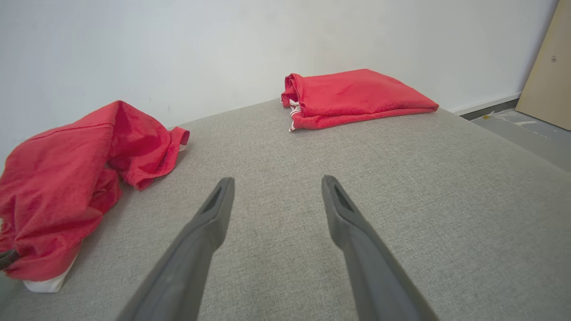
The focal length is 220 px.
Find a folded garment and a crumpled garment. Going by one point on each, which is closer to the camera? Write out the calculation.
Folded garment: pixel (352, 96), depth: about 33.3 cm
Crumpled garment: pixel (67, 178), depth: about 19.0 cm
Depths: 19.0 < 33.3
Closer: crumpled garment
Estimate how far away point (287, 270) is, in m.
0.166
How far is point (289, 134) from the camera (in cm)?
30.9
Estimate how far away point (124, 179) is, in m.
0.263
